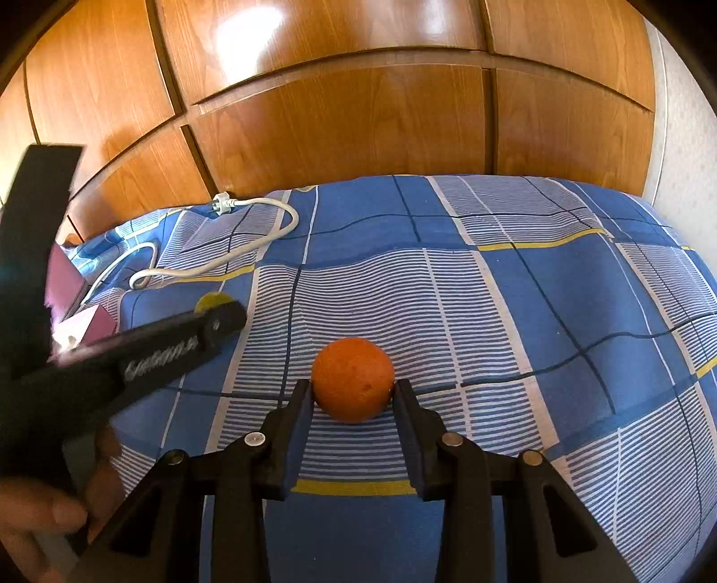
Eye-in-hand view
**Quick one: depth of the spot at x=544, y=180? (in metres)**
0.262 m

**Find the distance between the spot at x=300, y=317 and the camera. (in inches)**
6.9 in

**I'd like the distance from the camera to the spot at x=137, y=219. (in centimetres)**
33.6 cm

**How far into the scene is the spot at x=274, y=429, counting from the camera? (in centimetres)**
8.4 cm

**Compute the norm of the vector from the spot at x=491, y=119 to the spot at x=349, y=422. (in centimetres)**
37.0 cm

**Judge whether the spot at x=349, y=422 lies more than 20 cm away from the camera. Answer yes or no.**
no

